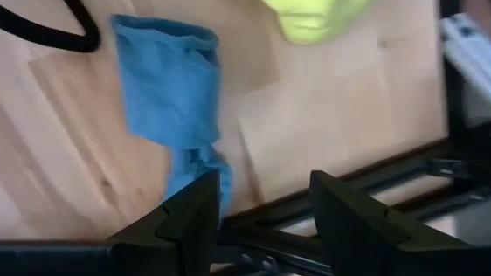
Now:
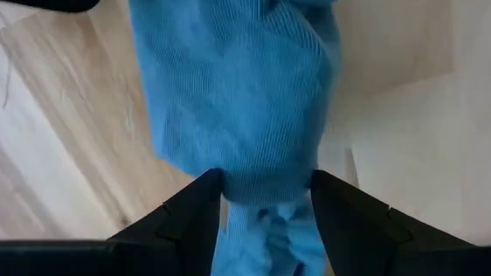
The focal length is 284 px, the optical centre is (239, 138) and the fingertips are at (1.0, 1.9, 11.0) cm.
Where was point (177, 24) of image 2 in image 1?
[144, 56]
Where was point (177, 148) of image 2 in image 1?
[142, 123]
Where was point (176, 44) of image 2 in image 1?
[143, 67]
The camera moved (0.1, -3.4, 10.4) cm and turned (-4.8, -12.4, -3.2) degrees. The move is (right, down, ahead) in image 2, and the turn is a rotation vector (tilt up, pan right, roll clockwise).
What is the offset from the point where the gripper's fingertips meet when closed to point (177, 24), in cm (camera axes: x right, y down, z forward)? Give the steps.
In image 1: (144, 56)
Lens distortion: small
With the camera's turn undone = (144, 56) rotated by (4.8, 12.4, 3.2) degrees = (212, 30)
Parallax in x = 212 − 177 = 35 px
Pixels from centre = 212 − 239 = -27 px
Depth = (focal length × move right − pixels from centre × move ahead) / parallax = (284 × 0.1 − (-27) × 10.4) / 35 = (28.4 − (-280.8)) / 35 = 309.2 / 35 = 8.8 cm
Right of the camera = (x − centre x) × depth / focal length = (177 − 239) × 8.8 / 284 = -1.9 cm
Down from the camera = (y − centre y) × depth / focal length = (24 − 138) × 8.8 / 284 = -3.5 cm
From the fingertips = (right, down, depth) − fingertips = (-1.9, -3.5, 8.8) − (1.0, 1.9, 11.0) = (-2.9, -5.4, -2.2) cm
Would the fingertips close on that exact spot? no
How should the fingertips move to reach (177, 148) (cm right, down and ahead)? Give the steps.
In image 1: (142, 123)
Lens distortion: small
With the camera's turn undone = (142, 123) rotated by (4.8, 12.4, 3.2) degrees = (208, 97)
Parallax in y = 97 − 148 = -51 px
Pixels from centre = 97 − 138 = -41 px
Depth = (focal length × move down − pixels from centre × move ahead) / parallax = (284 × (-3.4) − (-41) × 10.4) / (-51) = (-965.6 − (-426.4)) / (-51) = -539.2 / (-51) = 10.6 cm
Right of the camera = (x − centre x) × depth / focal length = (177 − 239) × 10.6 / 284 = -2.3 cm
Down from the camera = (y − centre y) × depth / focal length = (148 − 138) × 10.6 / 284 = 0.4 cm
From the fingertips = (right, down, depth) − fingertips = (-2.3, 0.4, 10.6) − (1.0, 1.9, 11.0) = (-3.3, -1.5, -0.4) cm
Would the fingertips close on that exact spot? maybe
